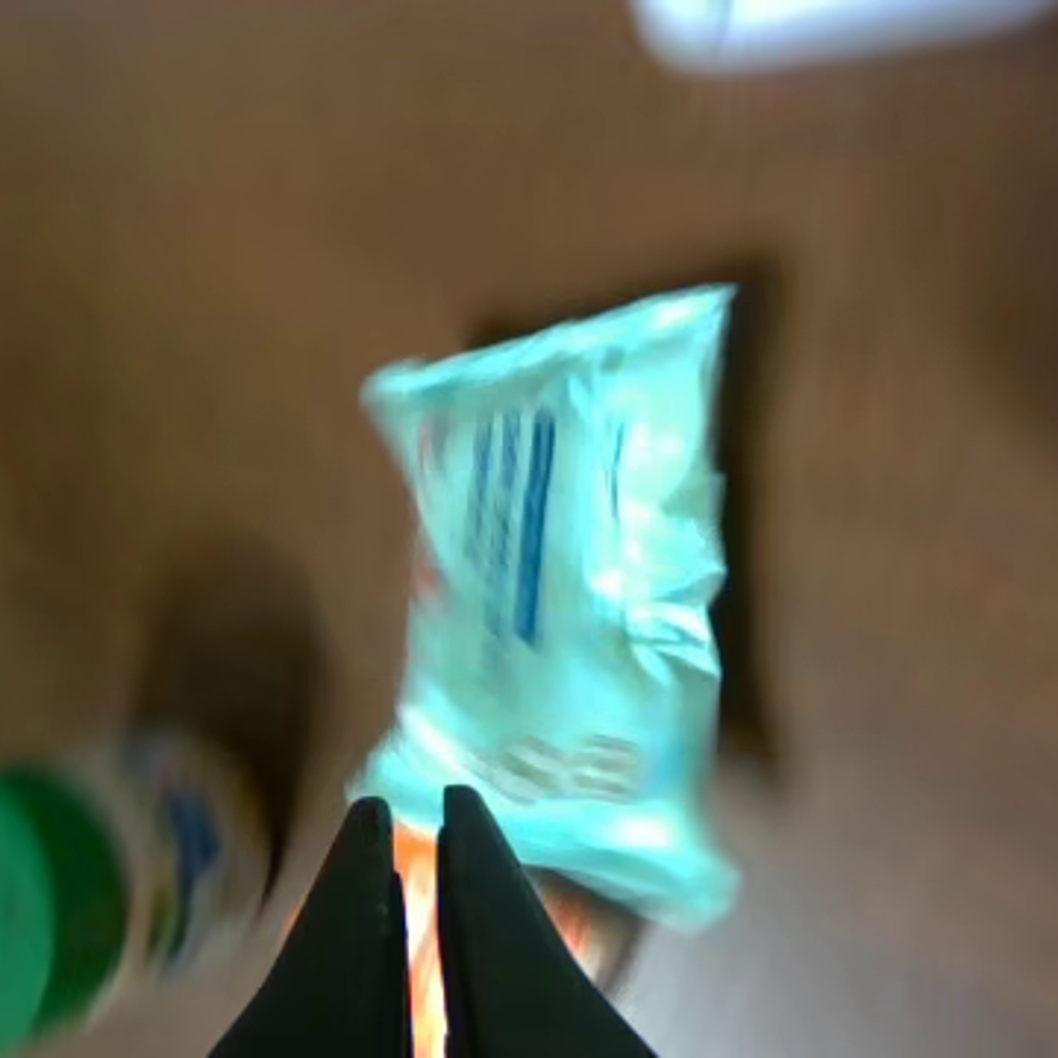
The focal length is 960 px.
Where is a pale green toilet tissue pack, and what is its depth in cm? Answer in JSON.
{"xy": [551, 436], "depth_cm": 22.5}
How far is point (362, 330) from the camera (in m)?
0.274
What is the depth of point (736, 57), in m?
0.227
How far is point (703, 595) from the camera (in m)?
0.213
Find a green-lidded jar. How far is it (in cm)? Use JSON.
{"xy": [72, 868], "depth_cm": 21.4}
